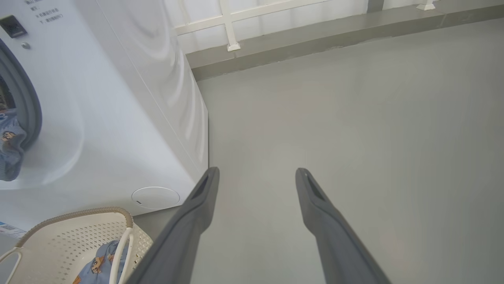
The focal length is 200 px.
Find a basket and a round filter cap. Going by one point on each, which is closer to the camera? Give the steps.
Basket: at (78, 215), depth ≈ 43.0 cm
Round filter cap: at (155, 197), depth ≈ 47.9 cm
Compare the depths: 43.0 < 47.9
Closer to the camera: basket
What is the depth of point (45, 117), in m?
0.312
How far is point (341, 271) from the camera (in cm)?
6.1
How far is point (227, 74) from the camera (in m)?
1.047
